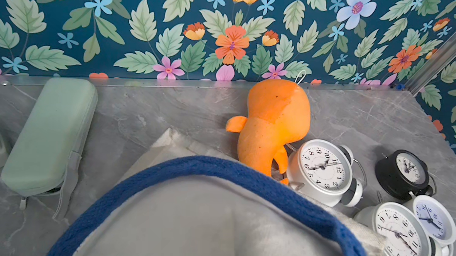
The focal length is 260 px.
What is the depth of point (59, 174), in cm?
33.4
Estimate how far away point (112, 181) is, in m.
0.385
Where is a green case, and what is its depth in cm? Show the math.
Pixel: (49, 136)
Endpoints: (32, 196), (75, 78)
Size in the image = √((75 − 32)² + (196 − 78)²) = 126 px
Real size ≈ 17.2 cm
Distance = focal length × real size ÷ size in the image = 260 × 17.2 ÷ 126 = 35.5 cm
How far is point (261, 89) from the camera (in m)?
0.463
